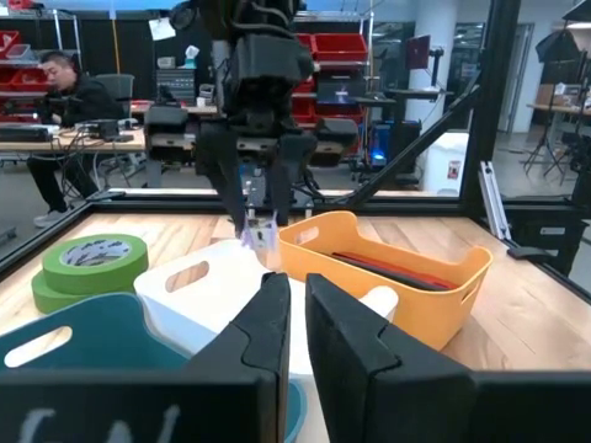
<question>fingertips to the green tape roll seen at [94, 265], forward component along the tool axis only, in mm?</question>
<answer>About 309 millimeters along the axis.</answer>
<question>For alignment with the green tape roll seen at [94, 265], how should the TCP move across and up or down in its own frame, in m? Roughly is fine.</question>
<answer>Go 0.20 meters left and 0.14 meters down.</answer>
